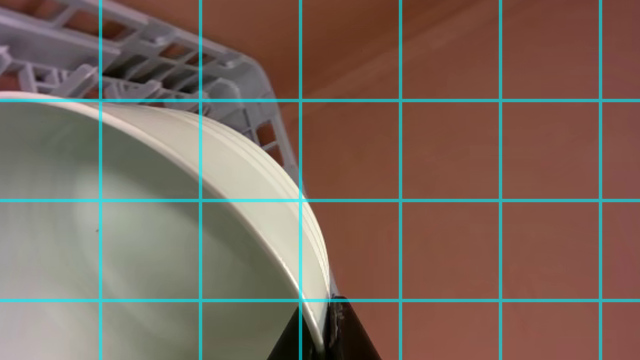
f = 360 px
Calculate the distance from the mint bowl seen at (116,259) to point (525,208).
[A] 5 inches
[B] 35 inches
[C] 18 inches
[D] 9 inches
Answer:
C
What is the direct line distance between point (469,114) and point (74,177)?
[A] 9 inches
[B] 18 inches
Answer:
B
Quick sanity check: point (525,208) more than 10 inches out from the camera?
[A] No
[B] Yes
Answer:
B
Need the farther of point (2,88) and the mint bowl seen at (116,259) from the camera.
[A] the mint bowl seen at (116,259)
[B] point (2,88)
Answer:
B
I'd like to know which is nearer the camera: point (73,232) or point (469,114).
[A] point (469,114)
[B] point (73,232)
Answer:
B
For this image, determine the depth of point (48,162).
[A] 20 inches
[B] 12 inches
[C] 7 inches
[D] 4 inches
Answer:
D
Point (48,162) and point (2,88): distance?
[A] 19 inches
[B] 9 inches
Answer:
B
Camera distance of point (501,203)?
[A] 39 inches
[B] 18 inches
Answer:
B
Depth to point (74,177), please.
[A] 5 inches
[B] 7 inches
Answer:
A
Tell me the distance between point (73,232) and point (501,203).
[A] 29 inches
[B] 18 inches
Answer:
B
